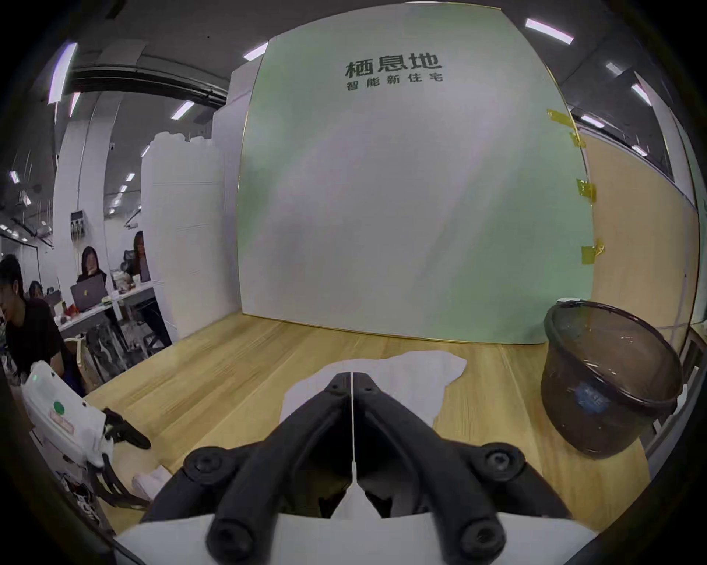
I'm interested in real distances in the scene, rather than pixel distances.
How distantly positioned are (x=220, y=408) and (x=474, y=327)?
1.950ft

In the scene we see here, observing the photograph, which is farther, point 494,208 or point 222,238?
point 222,238

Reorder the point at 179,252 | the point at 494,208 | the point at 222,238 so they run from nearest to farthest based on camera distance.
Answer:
the point at 494,208 → the point at 179,252 → the point at 222,238

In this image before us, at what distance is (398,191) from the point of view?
475 mm

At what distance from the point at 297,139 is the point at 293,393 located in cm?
68.5

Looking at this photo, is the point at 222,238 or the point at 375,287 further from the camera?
the point at 222,238

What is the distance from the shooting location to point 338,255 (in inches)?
21.75

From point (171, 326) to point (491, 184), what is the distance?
3.357 ft

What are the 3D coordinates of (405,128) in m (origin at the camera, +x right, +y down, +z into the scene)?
(0.136, -0.402, 0.439)

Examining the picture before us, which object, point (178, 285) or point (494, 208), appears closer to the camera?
point (494, 208)

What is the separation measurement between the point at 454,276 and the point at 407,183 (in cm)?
25.3

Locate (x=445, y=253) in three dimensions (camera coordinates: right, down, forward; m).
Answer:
(0.217, -0.070, 0.464)

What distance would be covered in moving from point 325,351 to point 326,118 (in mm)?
661

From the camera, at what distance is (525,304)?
1.345 feet

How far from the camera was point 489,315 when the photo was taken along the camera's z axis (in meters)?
0.448

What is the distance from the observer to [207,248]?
614 millimetres

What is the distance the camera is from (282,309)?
647 millimetres

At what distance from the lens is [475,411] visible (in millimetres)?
274

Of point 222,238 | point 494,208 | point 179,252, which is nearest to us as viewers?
point 494,208

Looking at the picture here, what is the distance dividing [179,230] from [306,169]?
1.477 feet

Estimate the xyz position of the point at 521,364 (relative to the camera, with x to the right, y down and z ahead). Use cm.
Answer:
(38.6, 18.7, 35.7)

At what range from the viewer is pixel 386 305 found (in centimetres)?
53.3

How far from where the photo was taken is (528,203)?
36.9 centimetres
